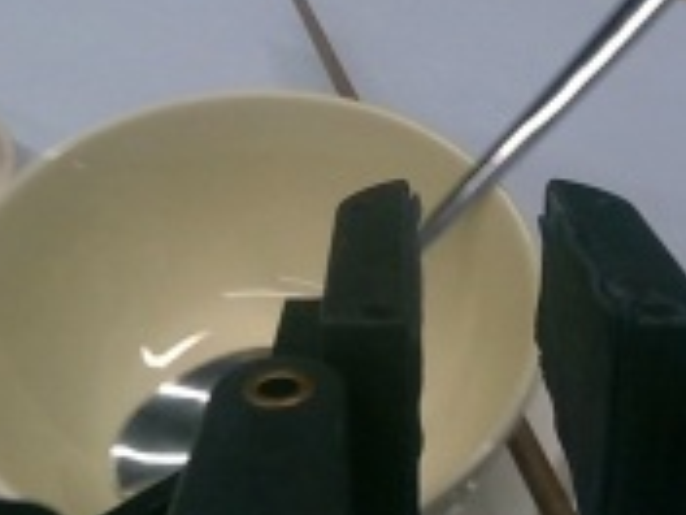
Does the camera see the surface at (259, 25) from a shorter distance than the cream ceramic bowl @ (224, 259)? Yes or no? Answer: No.
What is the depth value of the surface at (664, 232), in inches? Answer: 10.9in from the camera.
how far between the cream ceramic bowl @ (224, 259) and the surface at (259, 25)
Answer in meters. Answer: That's roughly 0.158m.
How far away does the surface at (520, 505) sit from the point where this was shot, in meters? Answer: About 0.214m.
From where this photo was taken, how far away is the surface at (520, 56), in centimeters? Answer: That's 34.4cm.
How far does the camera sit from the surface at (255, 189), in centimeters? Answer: 22.3cm from the camera.
